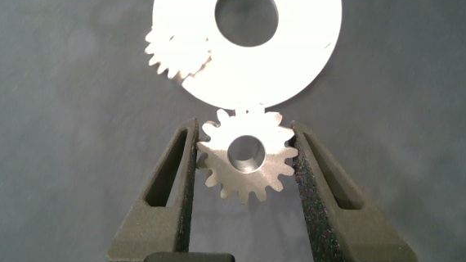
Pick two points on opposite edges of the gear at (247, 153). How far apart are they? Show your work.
True span ≈ 3.7 cm
Edge pixels: (246, 201), (248, 111)
Span in the image = sqrt((248 - 246)^2 + (201 - 111)^2) = 90 px
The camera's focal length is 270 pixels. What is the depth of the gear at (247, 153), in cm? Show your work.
Distance = focal length * true span / span in the image = 270 * 3.7 / 90 = 11.1 cm
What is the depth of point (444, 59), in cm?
20.4
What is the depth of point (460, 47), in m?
0.203
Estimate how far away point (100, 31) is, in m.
0.207
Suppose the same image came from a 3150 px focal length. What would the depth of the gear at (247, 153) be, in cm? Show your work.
Distance = focal length * true span / span in the image = 3150 * 3.7 / 90 = 129.5 cm
